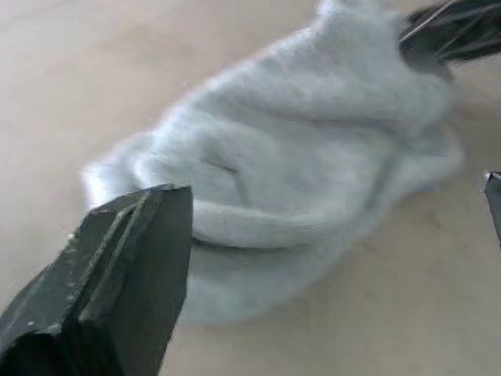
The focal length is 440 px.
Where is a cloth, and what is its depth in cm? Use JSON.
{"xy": [298, 146], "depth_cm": 17.0}
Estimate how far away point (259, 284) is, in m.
0.134
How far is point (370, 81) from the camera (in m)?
0.188
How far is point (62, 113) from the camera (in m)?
0.163
